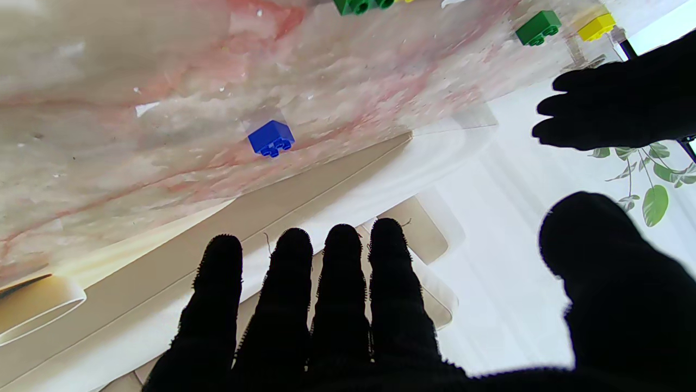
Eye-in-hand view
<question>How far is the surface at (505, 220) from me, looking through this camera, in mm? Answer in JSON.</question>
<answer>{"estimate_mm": 608}</answer>
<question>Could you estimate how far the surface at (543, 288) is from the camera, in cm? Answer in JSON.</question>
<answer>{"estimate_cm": 58.4}</answer>
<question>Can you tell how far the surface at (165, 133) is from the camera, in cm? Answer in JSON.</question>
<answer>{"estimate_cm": 22.0}</answer>
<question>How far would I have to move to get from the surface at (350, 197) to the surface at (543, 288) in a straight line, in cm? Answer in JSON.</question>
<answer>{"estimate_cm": 42.9}</answer>
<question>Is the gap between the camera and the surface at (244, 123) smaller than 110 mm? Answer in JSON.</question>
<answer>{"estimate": false}</answer>
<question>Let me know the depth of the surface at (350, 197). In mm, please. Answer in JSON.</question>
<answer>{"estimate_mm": 524}</answer>
